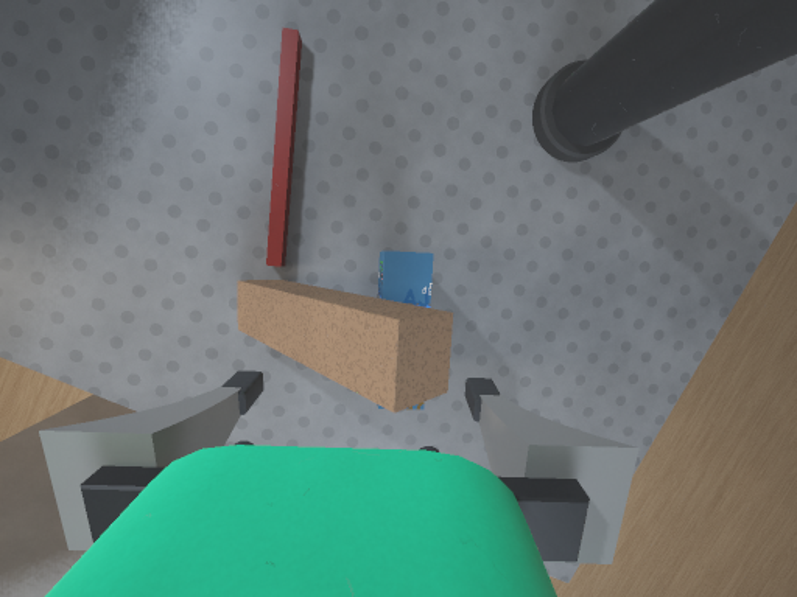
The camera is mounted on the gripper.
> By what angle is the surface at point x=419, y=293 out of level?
0 deg
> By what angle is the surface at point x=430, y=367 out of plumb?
51 deg
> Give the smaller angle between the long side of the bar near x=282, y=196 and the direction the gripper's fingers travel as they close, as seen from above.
85 deg
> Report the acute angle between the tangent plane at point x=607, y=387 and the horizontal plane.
0 deg
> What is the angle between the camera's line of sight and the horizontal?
81 deg
